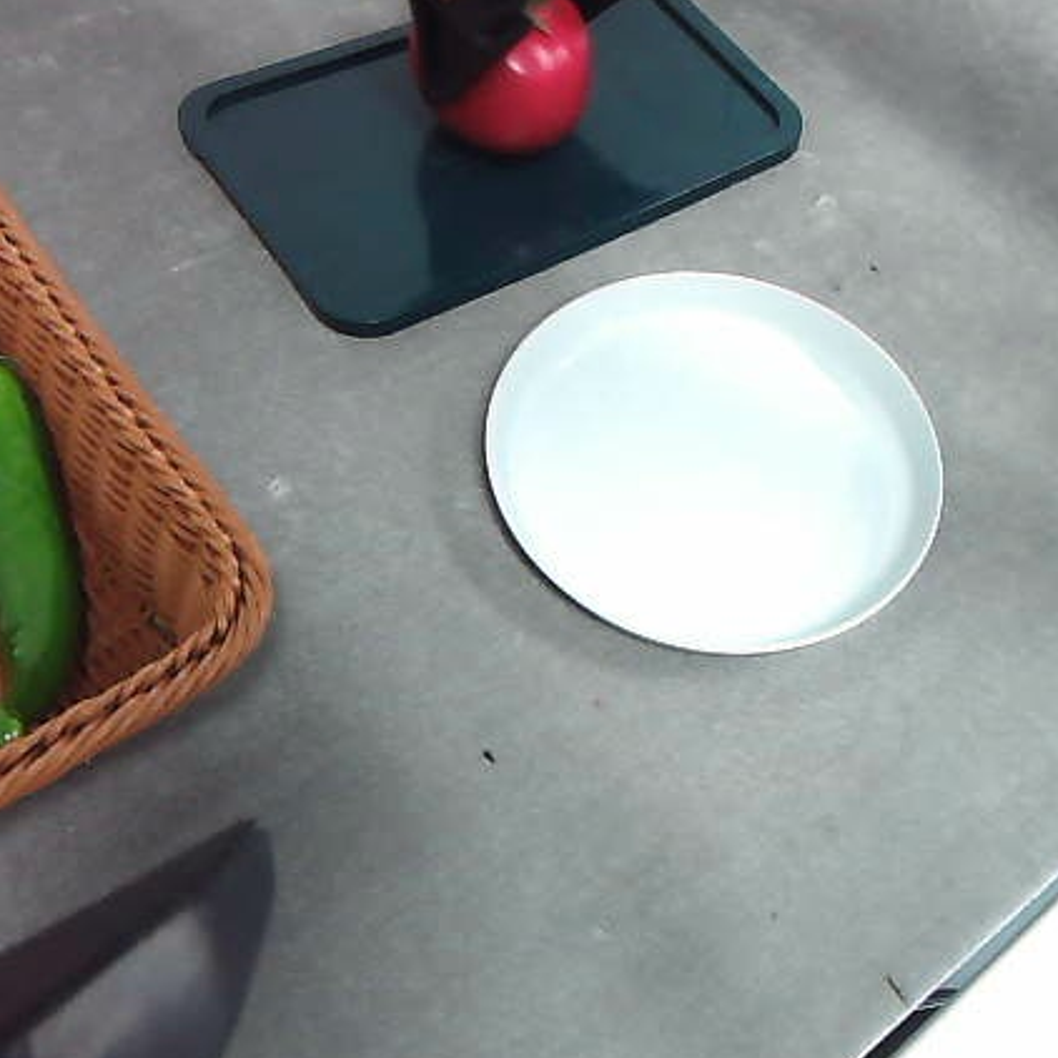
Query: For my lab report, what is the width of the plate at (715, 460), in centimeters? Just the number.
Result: 18.6
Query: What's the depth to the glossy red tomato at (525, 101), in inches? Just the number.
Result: 19.9
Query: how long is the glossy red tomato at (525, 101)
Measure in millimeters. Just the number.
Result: 69
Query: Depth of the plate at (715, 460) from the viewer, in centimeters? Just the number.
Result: 47.2
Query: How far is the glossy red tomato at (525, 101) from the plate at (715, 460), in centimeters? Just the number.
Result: 18.4
